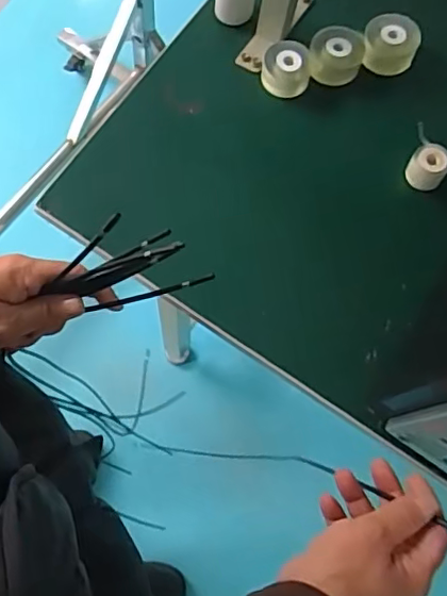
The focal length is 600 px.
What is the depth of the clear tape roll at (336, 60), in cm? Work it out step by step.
Endpoints: (336, 26), (336, 87)
True size ≈ 6.6 cm
Size in the image = 87 - 26 = 61 px
Distance from the camera = focal length × true size / size in the image = 600 × 6.6 / 61 = 64.9 cm
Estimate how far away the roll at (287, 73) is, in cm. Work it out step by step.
Endpoints: (285, 40), (285, 99)
True size ≈ 6.2 cm
Size in the image = 99 - 40 = 59 px
Distance from the camera = focal length × true size / size in the image = 600 × 6.2 / 59 = 63.1 cm
